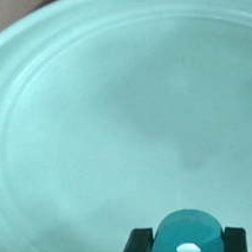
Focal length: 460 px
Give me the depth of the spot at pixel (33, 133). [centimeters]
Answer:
roughly 19.9cm
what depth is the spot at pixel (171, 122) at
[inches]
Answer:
roughly 7.5in
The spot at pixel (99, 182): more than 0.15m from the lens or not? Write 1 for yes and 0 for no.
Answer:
1
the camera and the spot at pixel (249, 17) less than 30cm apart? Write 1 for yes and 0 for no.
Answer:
1
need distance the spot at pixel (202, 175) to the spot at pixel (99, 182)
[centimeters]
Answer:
roughly 4.6cm
